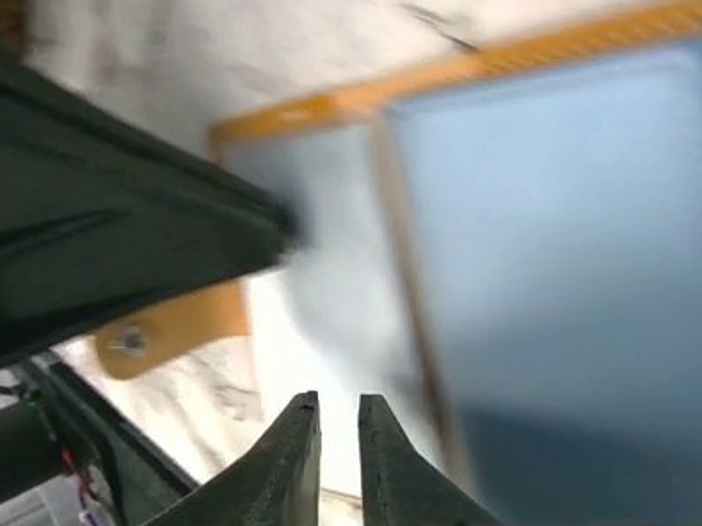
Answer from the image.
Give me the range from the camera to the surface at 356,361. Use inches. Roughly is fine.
approximately 7 inches
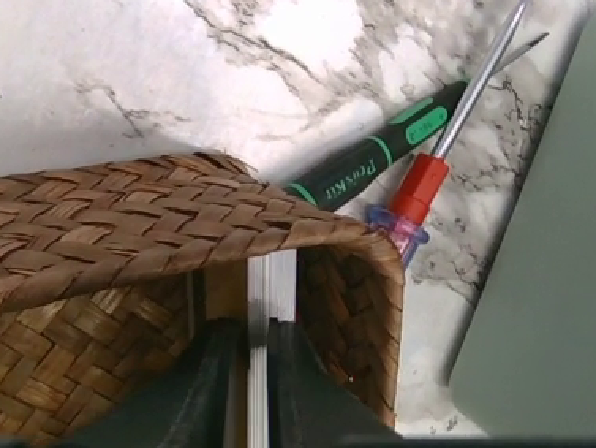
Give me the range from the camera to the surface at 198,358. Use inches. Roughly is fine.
approximately 4 inches
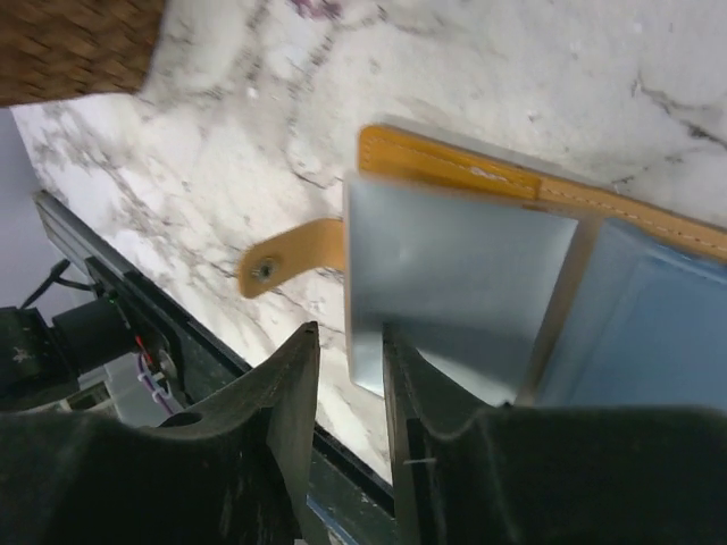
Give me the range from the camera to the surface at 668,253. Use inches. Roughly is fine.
approximately 4 inches
